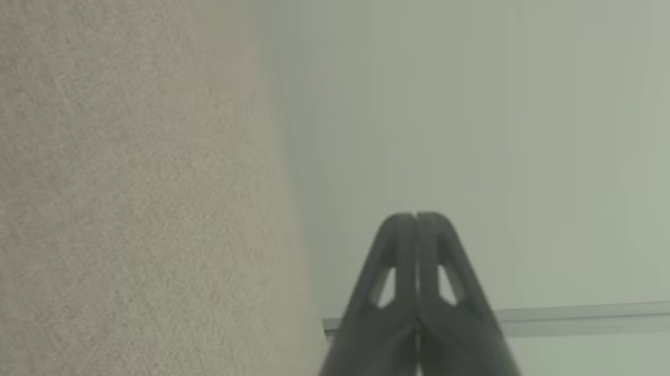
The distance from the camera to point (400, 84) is 77.5 cm.
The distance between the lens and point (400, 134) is 81.0 cm.
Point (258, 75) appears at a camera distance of 44.6 cm.
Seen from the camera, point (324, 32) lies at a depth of 76.2 cm.
